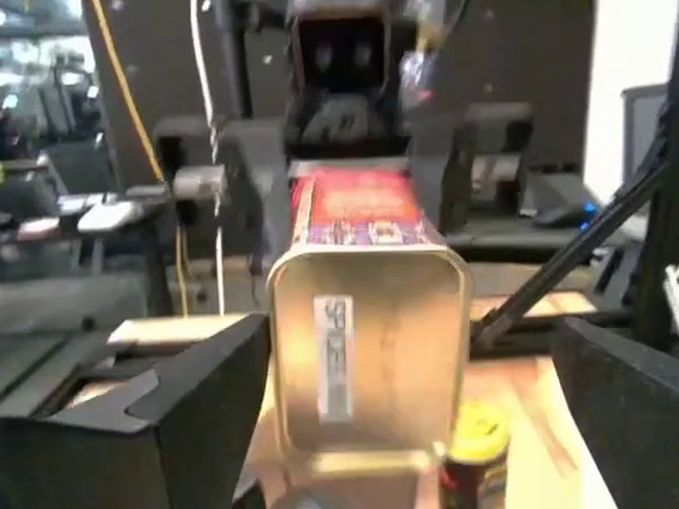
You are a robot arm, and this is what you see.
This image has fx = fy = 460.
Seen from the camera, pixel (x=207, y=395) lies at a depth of 0.074 m.
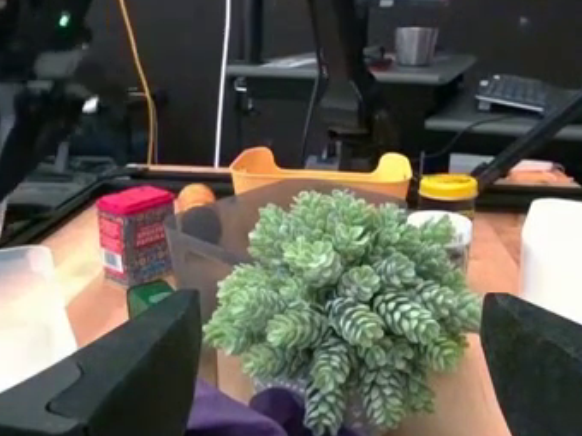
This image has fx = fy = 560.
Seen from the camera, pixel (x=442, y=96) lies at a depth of 1.110 m.
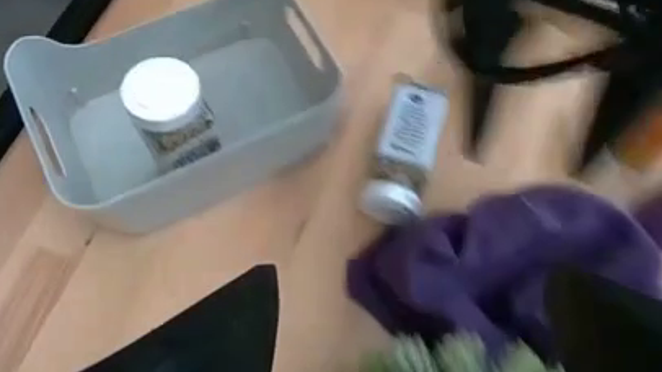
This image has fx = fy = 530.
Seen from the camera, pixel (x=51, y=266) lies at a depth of 0.384 m.
